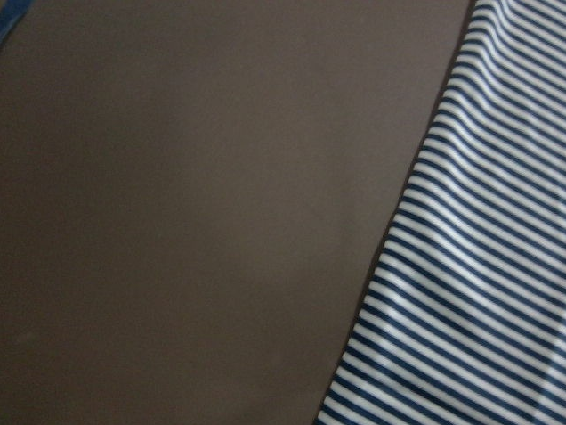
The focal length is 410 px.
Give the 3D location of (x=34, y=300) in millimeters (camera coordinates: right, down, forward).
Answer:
(-97, 34, 161)

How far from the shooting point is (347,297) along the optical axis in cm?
17.0

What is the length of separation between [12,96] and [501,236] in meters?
0.216

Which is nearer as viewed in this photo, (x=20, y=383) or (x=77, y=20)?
(x=20, y=383)

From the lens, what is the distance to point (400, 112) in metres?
0.182

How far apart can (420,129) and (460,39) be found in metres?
0.048

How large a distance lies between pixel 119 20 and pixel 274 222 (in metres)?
0.110

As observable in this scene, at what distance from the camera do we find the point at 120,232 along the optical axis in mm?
167

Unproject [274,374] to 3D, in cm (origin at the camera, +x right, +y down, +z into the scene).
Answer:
(-0.3, 6.4, 16.3)

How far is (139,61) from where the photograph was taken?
17.7 centimetres

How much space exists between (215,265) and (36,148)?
88mm

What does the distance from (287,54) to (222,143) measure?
49 mm

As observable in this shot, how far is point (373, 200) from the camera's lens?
177mm

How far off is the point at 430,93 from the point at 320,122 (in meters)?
0.052

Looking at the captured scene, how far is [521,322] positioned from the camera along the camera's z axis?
17.6cm

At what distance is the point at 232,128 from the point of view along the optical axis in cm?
17.6

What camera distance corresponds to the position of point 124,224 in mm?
168

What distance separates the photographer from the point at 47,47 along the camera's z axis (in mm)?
175

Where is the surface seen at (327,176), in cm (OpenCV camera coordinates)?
(1.9, -1.5, 17.6)
